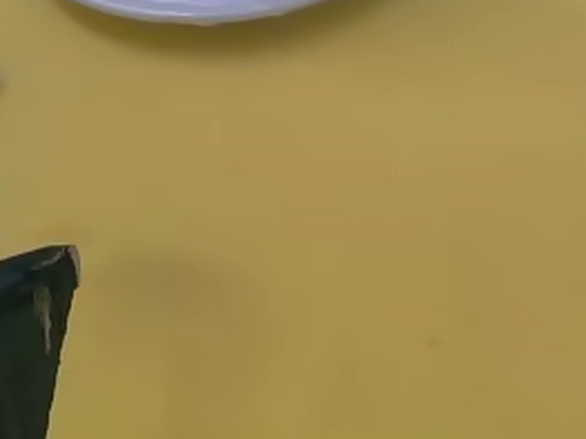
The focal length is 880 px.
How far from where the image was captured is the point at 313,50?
0.23 m

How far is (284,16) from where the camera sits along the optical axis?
9.23 inches

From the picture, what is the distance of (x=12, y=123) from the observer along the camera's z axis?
21.1 cm

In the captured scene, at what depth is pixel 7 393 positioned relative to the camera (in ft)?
0.27

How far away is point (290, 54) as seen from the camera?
225 millimetres
